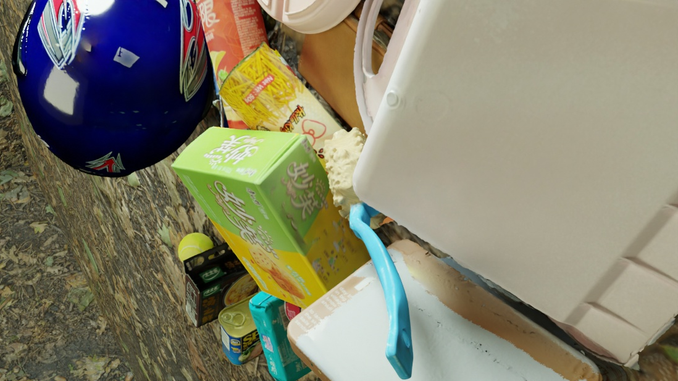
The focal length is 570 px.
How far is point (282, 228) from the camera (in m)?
0.562
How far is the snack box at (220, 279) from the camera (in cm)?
89.4
